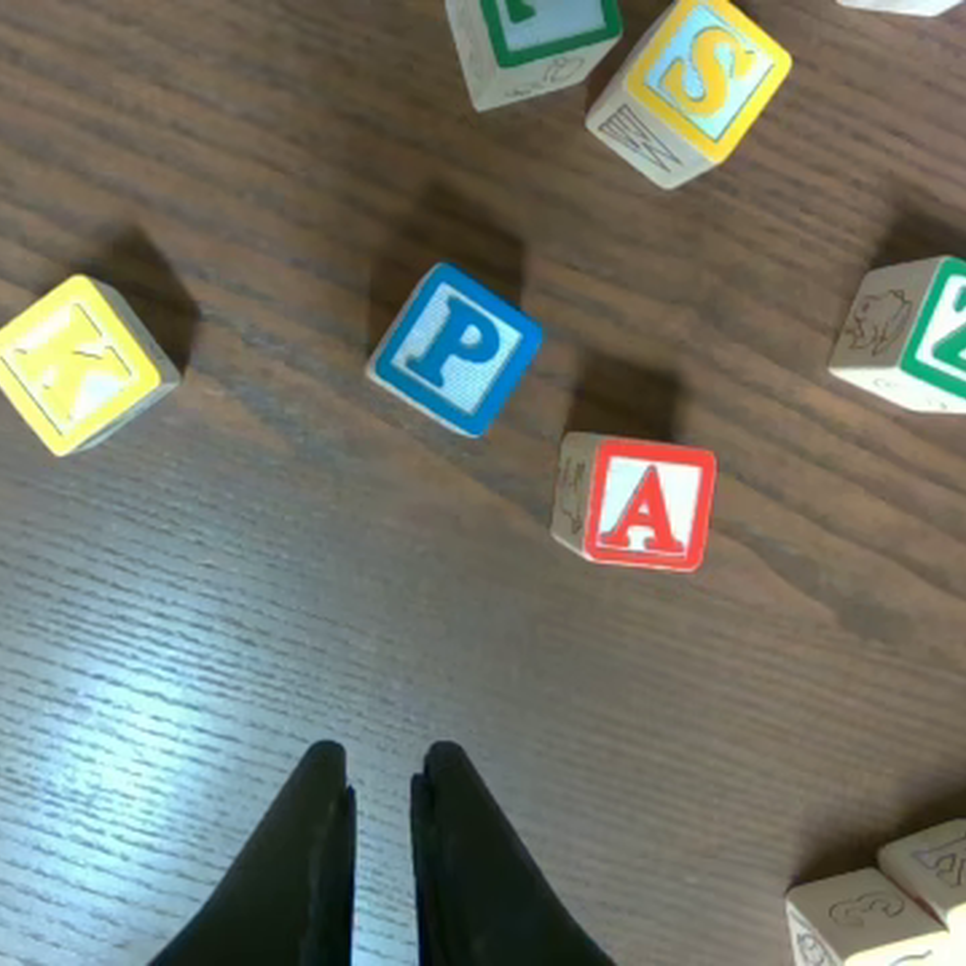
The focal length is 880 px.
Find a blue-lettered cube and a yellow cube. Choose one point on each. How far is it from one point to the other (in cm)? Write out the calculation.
Blue-lettered cube: at (457, 350), depth ≈ 19.8 cm
Yellow cube: at (76, 360), depth ≈ 19.3 cm
Gap across the image ≈ 8.5 cm
Depth gap = 19.8 - 19.3 = 0.5 cm
Distance = √(gap across the image² + depth gap²) = √(8.5² + 0.5²) = 8.5 cm
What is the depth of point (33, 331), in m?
0.19
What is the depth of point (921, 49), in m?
0.23
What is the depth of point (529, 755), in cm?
24.3
